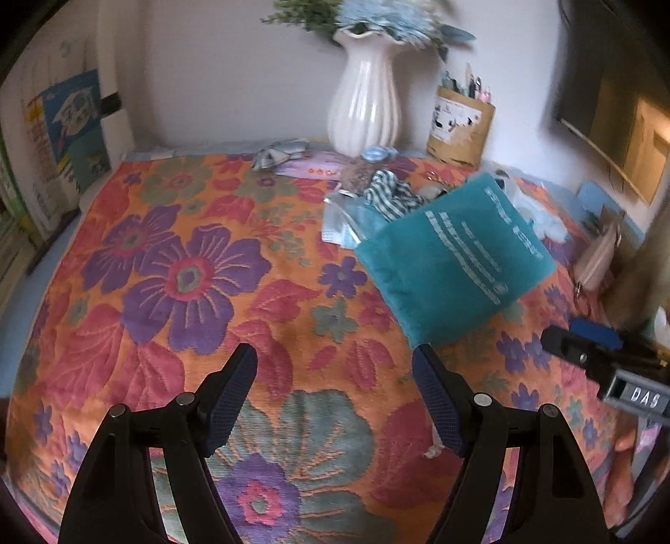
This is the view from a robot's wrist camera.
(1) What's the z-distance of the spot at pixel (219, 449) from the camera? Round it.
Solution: Close to 0.10 metres.
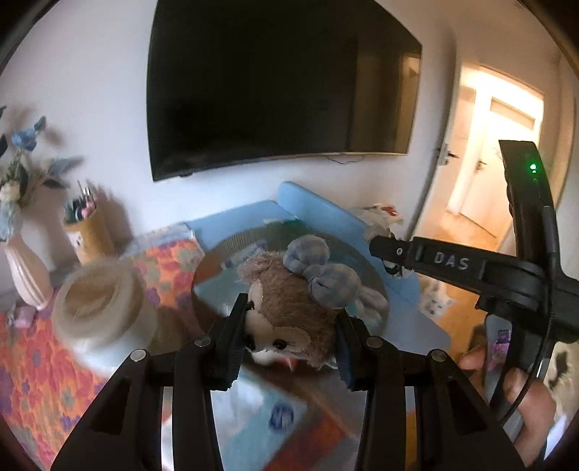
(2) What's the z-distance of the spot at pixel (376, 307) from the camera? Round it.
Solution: Close to 0.27 metres.
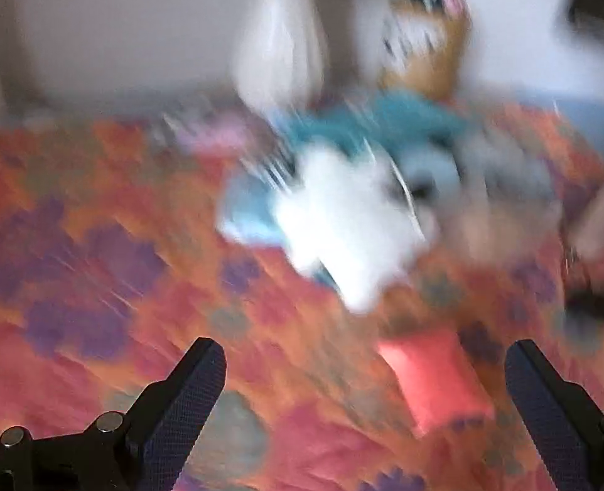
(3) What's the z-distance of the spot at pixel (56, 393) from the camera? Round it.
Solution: Close to 0.18 metres.
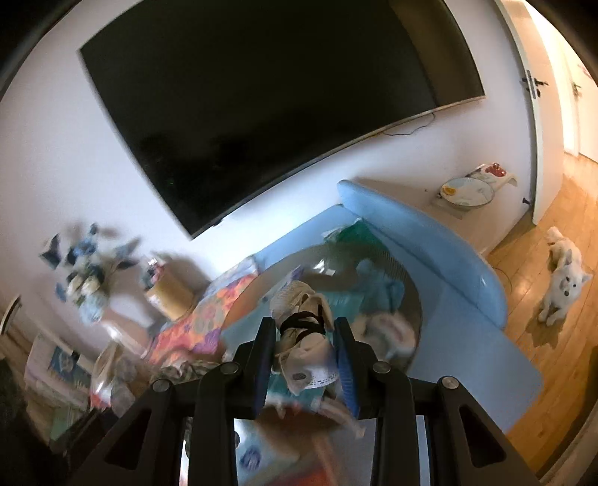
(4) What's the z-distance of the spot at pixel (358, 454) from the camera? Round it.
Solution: Close to 0.18 metres.
